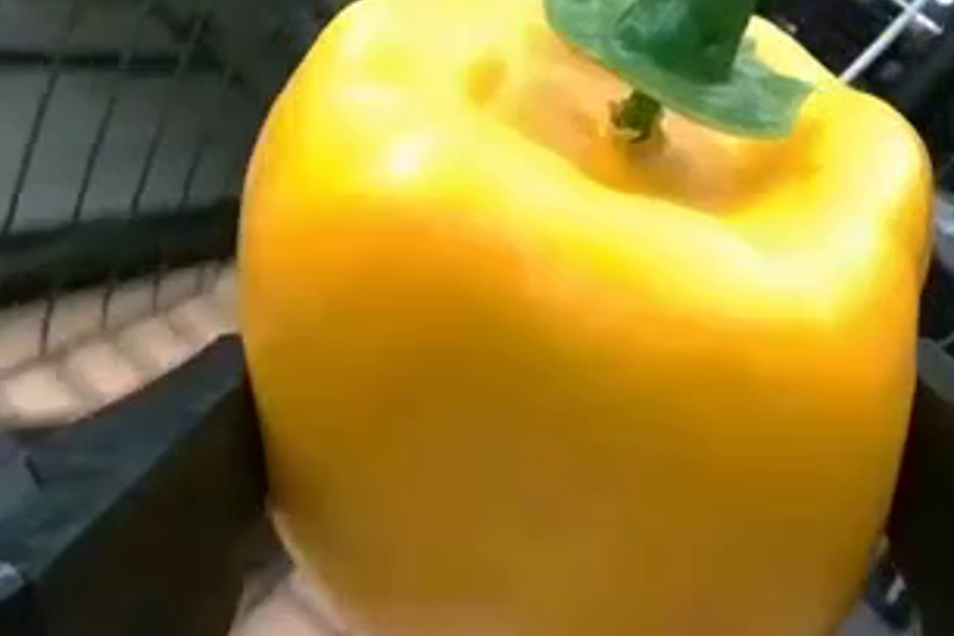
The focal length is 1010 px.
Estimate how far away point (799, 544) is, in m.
0.08
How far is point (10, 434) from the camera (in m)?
0.25
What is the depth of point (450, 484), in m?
0.09
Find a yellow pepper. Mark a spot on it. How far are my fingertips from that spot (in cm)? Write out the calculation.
Where the fingertips would meet: at (570, 394), depth ≈ 11.0 cm
Yellow pepper: at (587, 247), depth ≈ 7.7 cm
Forward = object depth − fingertip depth = 7.7 − 11.0 = -3.3 cm
Right of the fingertips ≈ -0.2 cm
Down from the fingertips ≈ -1.7 cm
Distance = √(forward² + right² + down²) = √((-3.3)² + (-0.2)² + (-1.7)²) = 3.7 cm
